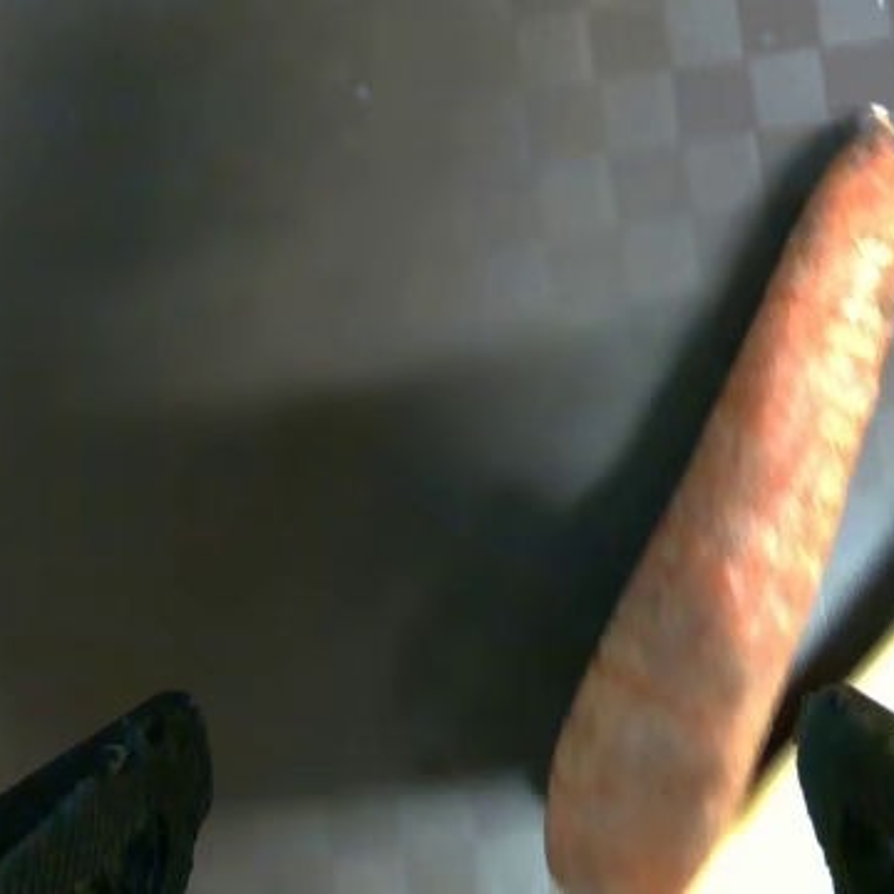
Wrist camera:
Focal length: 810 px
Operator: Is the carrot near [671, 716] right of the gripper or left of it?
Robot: Right, judging by the image.
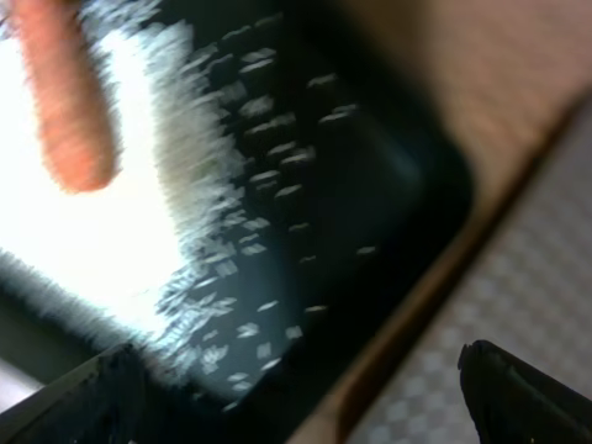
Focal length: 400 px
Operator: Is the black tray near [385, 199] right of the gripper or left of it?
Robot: Right, judging by the image.
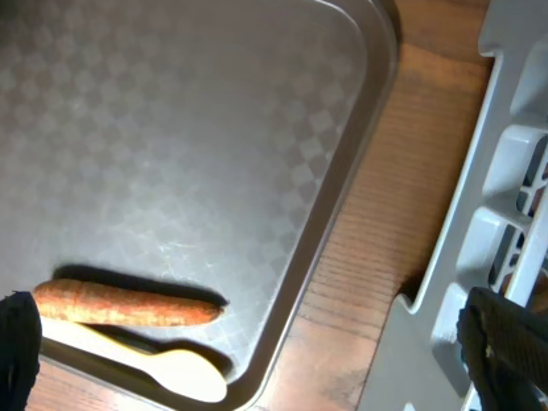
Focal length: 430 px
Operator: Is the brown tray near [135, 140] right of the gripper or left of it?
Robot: Left, judging by the image.
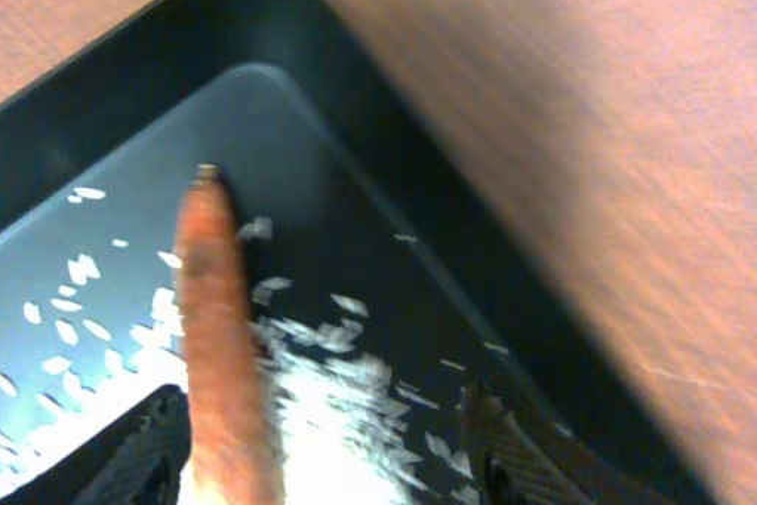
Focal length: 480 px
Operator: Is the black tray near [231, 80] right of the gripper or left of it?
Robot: Left, judging by the image.
